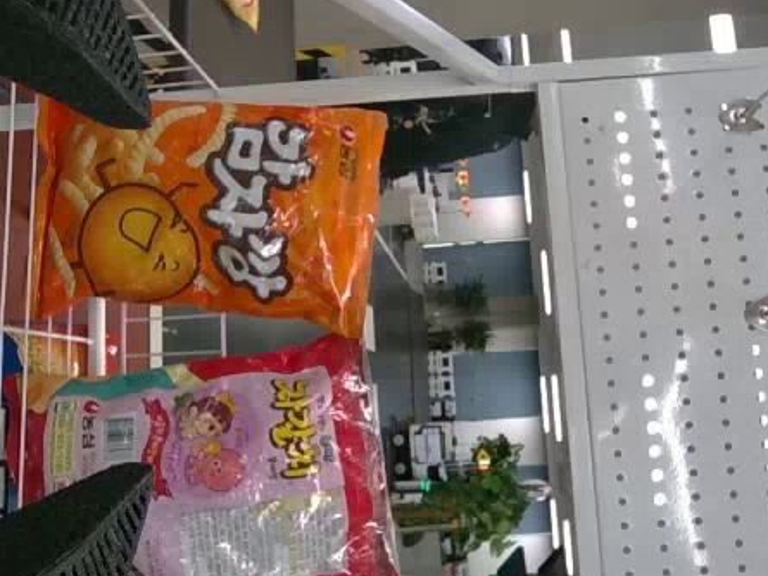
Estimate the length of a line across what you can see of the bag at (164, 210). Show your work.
True span: about 21.9 cm
Edge pixels: (37, 203), (372, 223)
Span in the image = sqrt((372 - 37)^2 + (223 - 203)^2) = 336 px
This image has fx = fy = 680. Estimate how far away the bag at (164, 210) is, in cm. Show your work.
Depth = focal length * true span / span in the image = 680 * 21.9 / 336 = 44.3 cm
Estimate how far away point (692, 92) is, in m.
0.483
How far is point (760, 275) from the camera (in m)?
0.461
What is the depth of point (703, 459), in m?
0.451
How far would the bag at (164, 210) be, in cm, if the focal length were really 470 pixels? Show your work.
Depth = focal length * true span / span in the image = 470 * 21.9 / 336 = 30.6 cm
